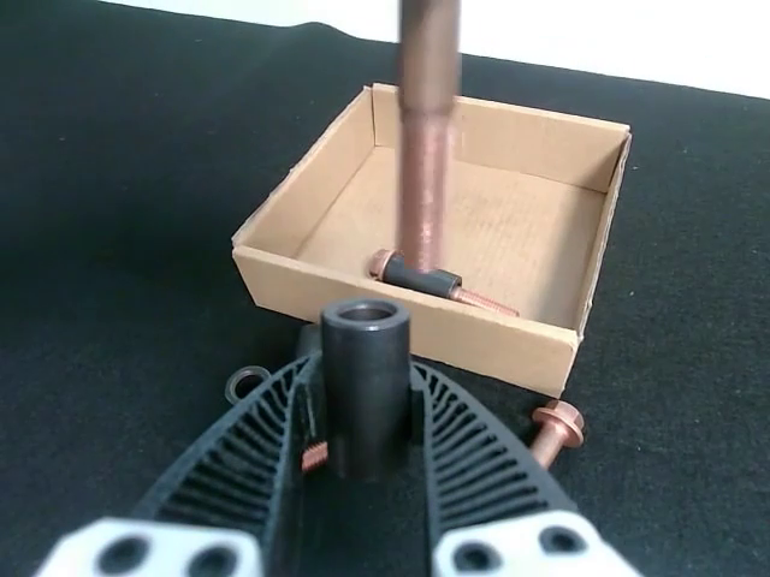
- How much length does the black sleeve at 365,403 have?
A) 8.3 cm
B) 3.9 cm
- B
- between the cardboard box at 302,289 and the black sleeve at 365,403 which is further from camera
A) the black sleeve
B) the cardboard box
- B
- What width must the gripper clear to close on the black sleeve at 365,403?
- 1.9 cm
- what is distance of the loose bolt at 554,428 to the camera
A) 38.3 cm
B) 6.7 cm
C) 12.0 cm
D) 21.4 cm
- D
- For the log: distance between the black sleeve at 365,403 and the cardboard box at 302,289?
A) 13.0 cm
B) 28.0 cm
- A
